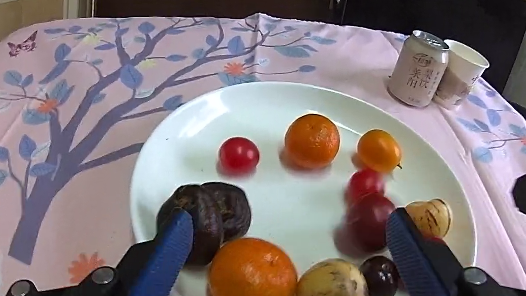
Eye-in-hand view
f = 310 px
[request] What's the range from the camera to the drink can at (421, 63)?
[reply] The estimated depth of the drink can at (421, 63) from the camera is 359 millimeters.
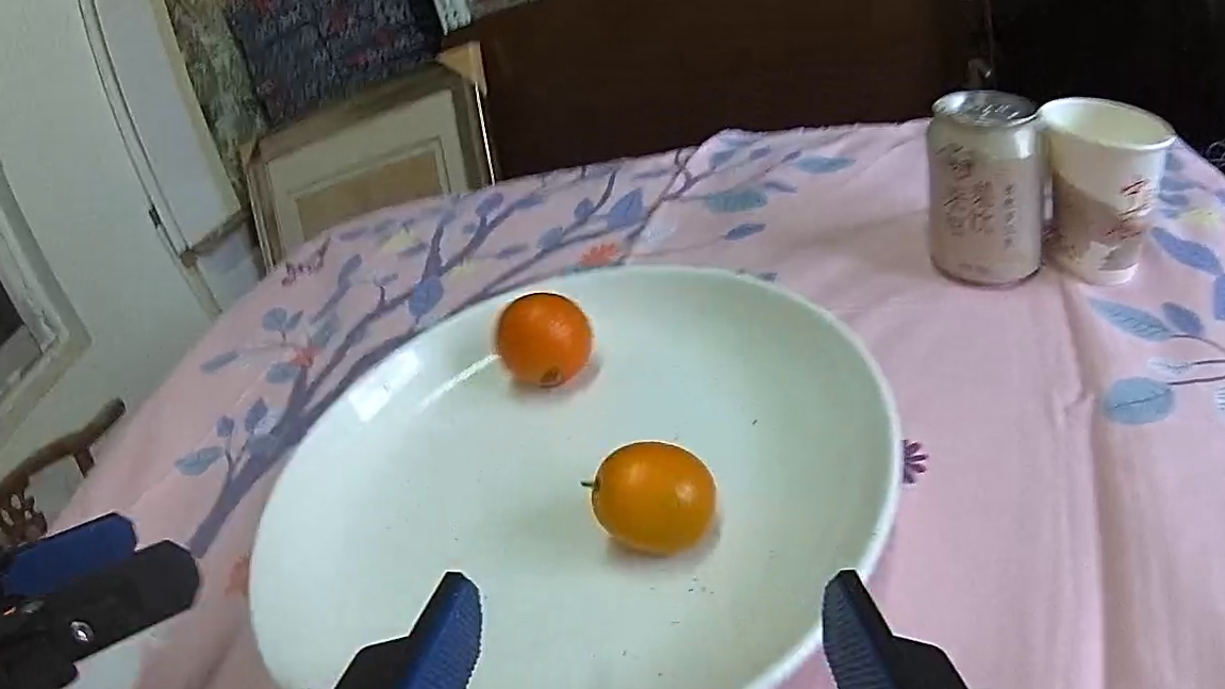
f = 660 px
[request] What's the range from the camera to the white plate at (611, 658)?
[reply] The estimated depth of the white plate at (611, 658) from the camera is 200 millimeters.
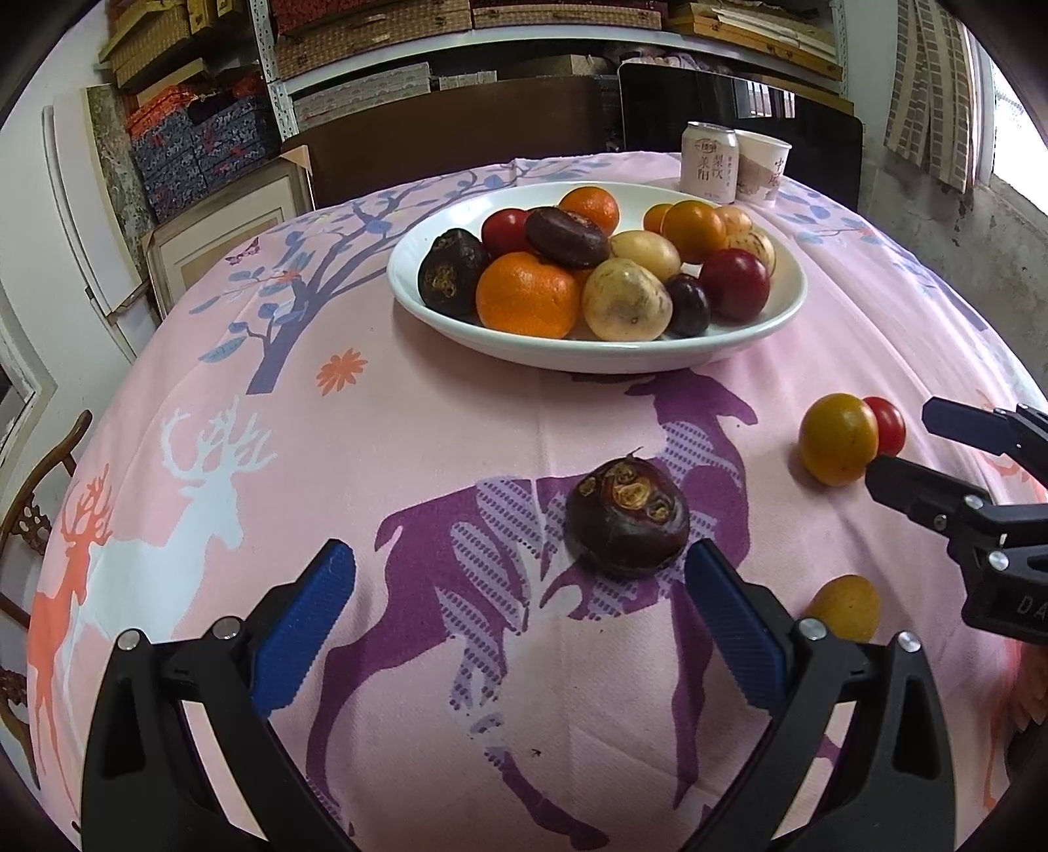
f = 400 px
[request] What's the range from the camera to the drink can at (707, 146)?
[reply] The estimated depth of the drink can at (707, 146) from the camera is 302 millimeters.
